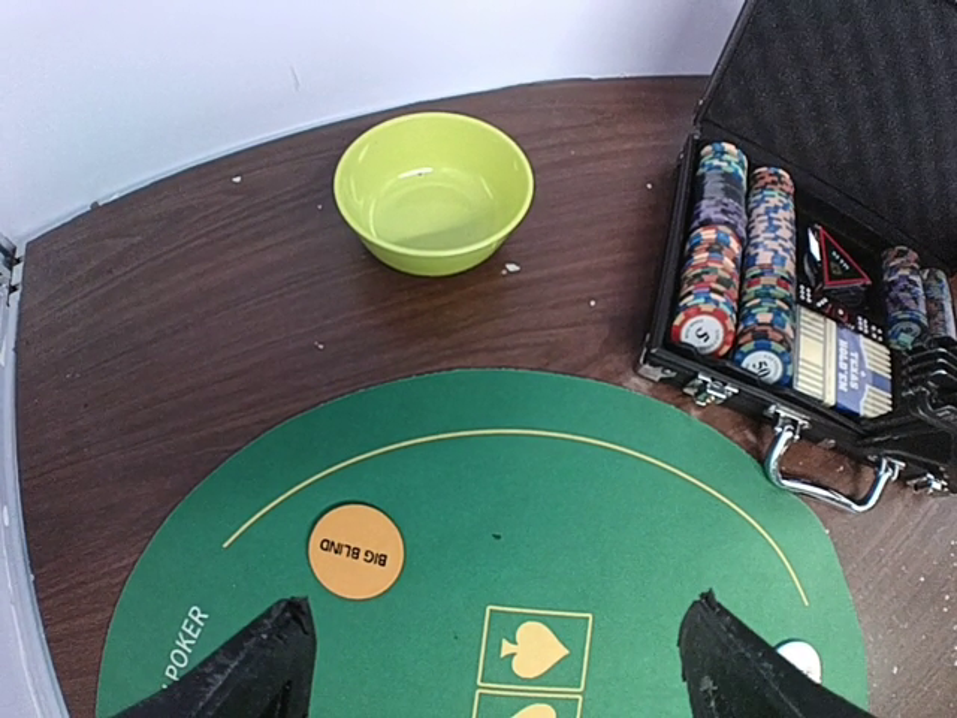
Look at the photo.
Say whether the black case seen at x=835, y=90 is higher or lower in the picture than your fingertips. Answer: Higher.
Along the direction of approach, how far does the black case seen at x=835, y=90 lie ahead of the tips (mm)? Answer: ~275 mm.
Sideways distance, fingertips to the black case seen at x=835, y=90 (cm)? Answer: 24.7 cm to the right.
